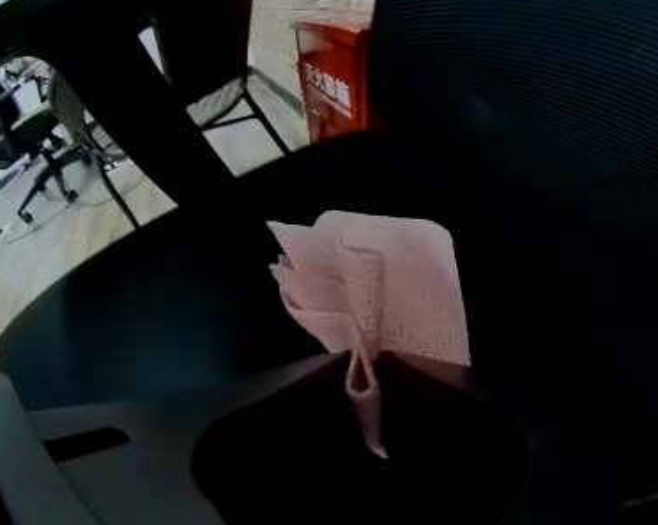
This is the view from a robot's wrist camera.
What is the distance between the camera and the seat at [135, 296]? Roughly 16.5cm from the viewpoint.
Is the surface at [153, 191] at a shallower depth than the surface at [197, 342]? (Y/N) N.
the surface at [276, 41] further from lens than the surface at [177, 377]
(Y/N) Y.
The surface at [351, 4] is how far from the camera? I'd say 54.4cm.
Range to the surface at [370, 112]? Maybe 40.4cm.
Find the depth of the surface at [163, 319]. Somewhere near 15.7cm.
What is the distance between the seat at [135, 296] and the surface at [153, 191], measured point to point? About 119.6cm apart.
